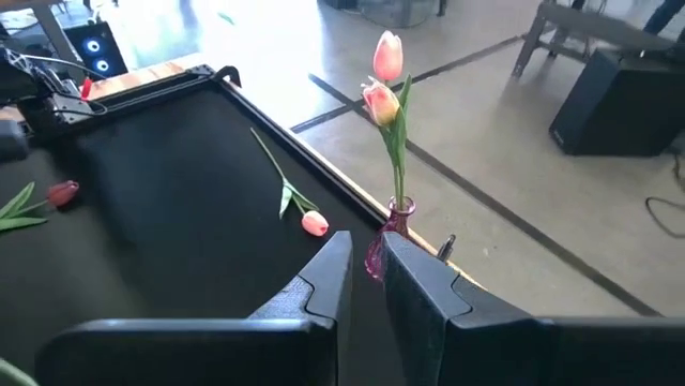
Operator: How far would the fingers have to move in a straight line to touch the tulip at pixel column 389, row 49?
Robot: Approximately 318 millimetres.
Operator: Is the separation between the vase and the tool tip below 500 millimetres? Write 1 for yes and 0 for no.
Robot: 1
